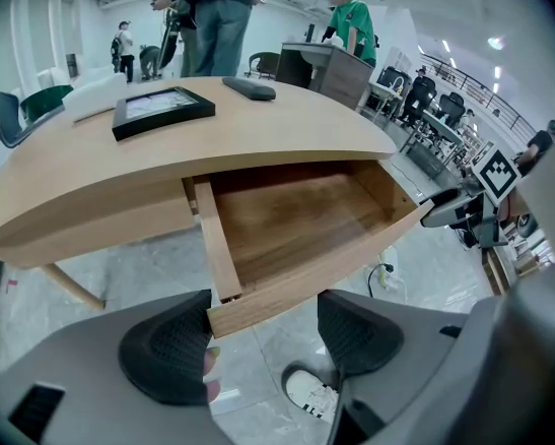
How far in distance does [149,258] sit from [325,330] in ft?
1.888

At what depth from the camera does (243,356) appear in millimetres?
350

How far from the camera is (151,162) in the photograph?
0.279 feet

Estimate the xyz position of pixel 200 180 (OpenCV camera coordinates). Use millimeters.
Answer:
(-60, -33, 107)

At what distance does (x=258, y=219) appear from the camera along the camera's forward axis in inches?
5.92

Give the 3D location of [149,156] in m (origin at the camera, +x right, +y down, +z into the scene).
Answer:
(-0.096, -0.049, 0.087)

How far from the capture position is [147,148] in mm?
92

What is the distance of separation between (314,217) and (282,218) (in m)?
0.037

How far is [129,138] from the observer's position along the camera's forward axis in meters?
0.094

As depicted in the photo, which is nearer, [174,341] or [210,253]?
[174,341]

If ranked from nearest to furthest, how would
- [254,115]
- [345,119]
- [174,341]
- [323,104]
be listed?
[174,341], [254,115], [345,119], [323,104]

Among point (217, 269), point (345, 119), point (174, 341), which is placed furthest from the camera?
point (345, 119)

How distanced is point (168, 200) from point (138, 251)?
18.48 inches

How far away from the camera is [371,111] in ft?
7.723

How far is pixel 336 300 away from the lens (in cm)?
7.4

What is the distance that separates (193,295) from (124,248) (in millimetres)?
604

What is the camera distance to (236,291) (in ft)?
0.276

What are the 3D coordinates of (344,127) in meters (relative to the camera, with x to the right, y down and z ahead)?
(0.120, -0.164, 0.231)

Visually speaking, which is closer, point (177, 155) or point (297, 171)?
point (177, 155)

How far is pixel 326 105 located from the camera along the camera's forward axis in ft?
1.077

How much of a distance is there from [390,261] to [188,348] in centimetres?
81.3

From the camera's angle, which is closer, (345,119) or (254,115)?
(254,115)

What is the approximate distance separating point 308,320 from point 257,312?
480 mm
